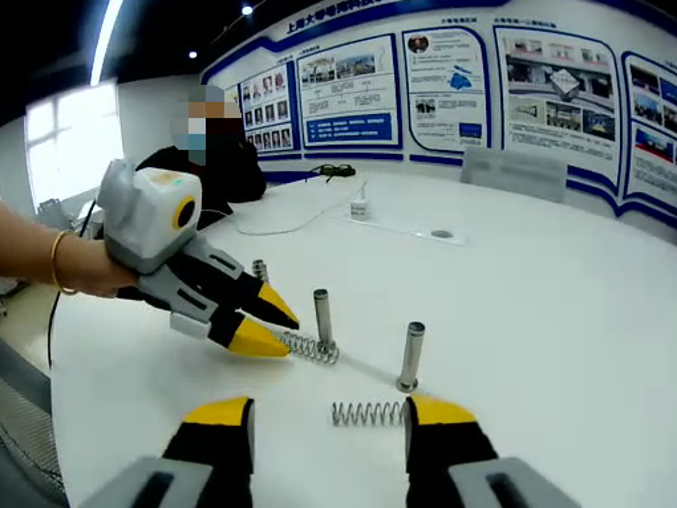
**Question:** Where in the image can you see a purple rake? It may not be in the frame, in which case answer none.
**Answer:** none

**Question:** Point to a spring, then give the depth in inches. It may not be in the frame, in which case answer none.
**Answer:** (369, 413), 6.7 inches

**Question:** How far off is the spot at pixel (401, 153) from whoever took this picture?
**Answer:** Roughly 89.4 inches.

